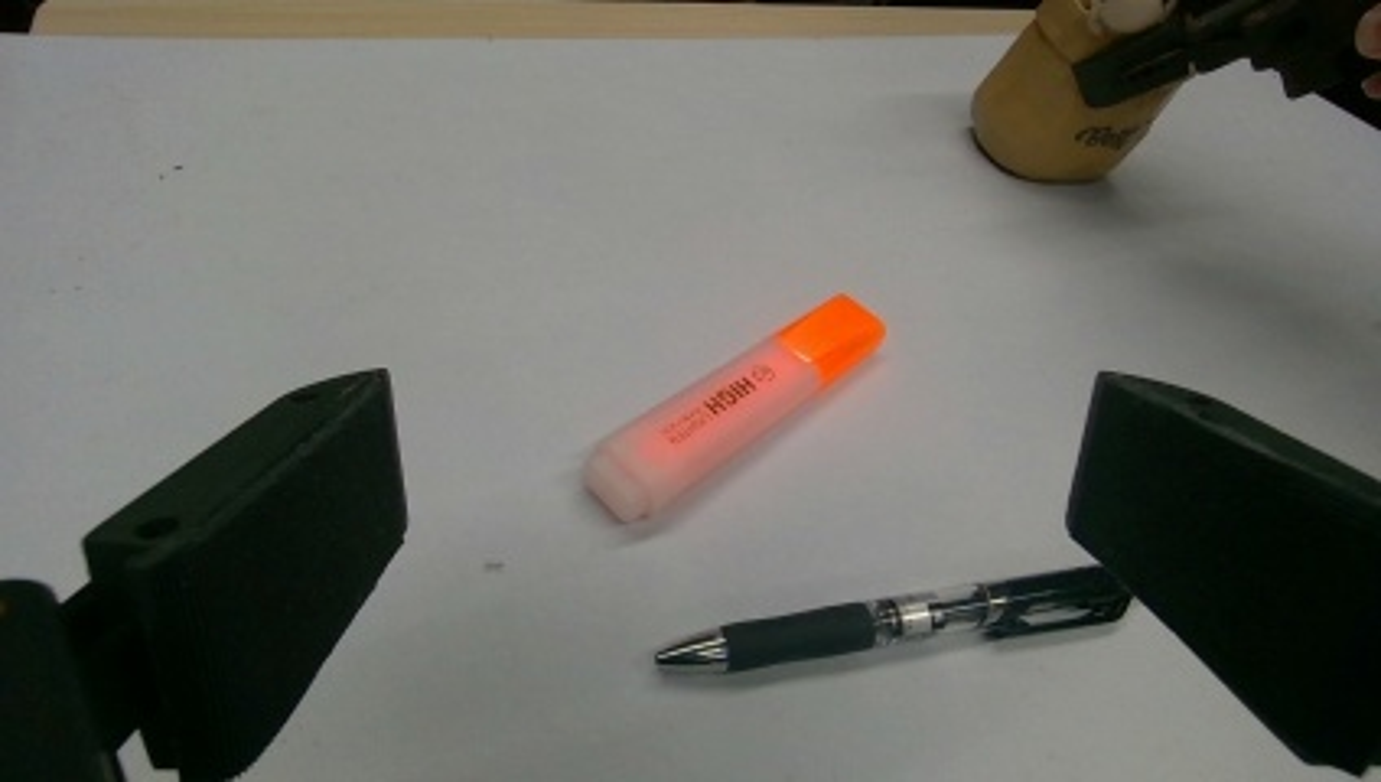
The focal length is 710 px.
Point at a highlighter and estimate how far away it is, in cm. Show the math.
Location: (692, 431)
Edges: (711, 372), (757, 435)
Size in pixels = √((757 - 711)² + (435 - 372)²) = 78 px
Real size ≈ 2.3 cm
Depth = focal length × real size / size in pixels = 710 × 2.3 / 78 = 20.9 cm
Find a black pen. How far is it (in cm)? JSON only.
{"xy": [1073, 597], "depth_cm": 19.5}
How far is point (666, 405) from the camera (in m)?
0.204
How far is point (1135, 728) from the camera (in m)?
0.181
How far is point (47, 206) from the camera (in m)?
0.229
